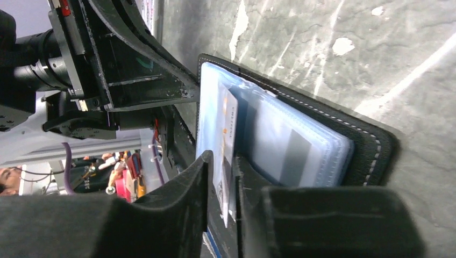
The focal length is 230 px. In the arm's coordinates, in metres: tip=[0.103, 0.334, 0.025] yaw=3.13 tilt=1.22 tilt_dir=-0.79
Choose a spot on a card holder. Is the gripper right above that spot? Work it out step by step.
Card holder: at (376, 143)
Where the gripper would land: (227, 156)
Offset right in the image ~ 0.087 m
Offset up in the image ~ 0.025 m
Image right, in the arm's axes = (cos(yaw), sin(yaw)) = (cos(3.13), sin(3.13)) = (-1.000, 0.012)
Image up, in the arm's axes = (-sin(yaw), cos(yaw)) = (-0.012, -1.000)
Move = offset right * image right + offset up * image up = 0.087 * (-1.000, 0.012) + 0.025 * (-0.012, -1.000) = (-0.087, -0.024) m
New position = tip + move = (0.103, 0.334) + (-0.087, -0.024) = (0.016, 0.310) m
Length of the move = sqrt((-0.087)**2 + (-0.024)**2) = 0.090 m
Lined up (within 0.02 m)? 0.090 >= 0.02, so no
